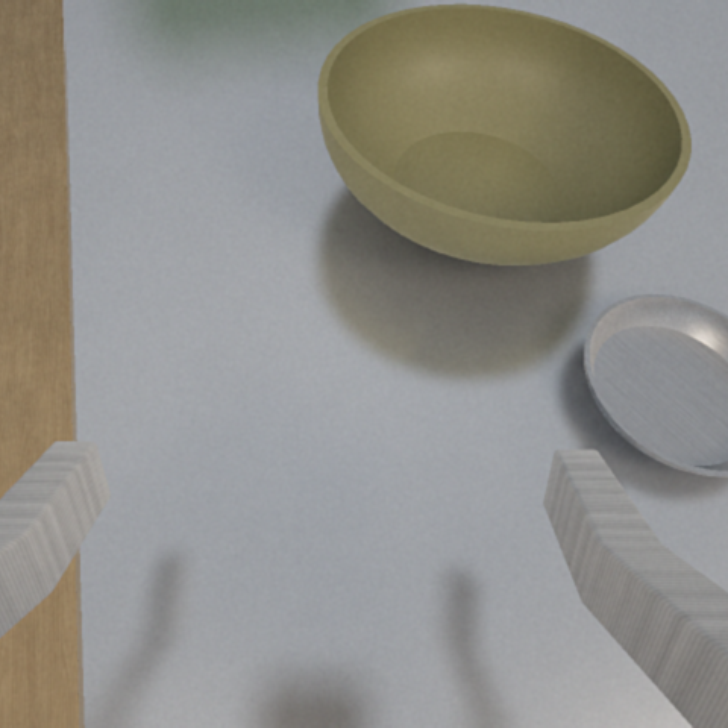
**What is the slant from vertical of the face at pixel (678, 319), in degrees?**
34

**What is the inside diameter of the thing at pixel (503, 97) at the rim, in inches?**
5.6

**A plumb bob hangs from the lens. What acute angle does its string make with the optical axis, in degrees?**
32

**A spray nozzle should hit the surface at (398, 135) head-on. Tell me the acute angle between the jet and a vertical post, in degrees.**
29

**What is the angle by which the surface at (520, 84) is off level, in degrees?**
47

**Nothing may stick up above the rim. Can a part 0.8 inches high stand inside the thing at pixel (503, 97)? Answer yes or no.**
Yes.

